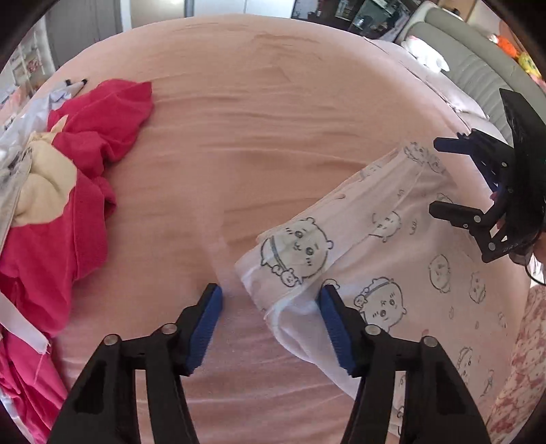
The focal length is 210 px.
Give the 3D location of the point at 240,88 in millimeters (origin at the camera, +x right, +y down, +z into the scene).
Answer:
(-44, -208, 250)

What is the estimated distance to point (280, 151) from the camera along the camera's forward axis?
20.2cm

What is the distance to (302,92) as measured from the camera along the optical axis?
0.27 metres

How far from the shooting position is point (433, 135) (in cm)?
34.9

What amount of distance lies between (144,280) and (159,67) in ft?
1.26

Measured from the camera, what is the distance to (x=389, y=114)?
0.32m

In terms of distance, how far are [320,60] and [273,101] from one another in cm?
30.2

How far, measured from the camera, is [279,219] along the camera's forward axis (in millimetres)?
166

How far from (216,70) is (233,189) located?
0.27 meters

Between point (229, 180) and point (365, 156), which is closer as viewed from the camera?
point (229, 180)

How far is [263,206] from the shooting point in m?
0.17

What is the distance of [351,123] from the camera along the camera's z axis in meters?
0.26

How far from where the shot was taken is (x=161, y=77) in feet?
0.80

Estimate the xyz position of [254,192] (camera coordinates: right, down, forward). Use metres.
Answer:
(-0.013, -0.034, 0.173)

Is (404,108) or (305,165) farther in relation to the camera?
(404,108)

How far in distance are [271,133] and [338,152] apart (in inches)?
3.16

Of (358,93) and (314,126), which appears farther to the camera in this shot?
(358,93)
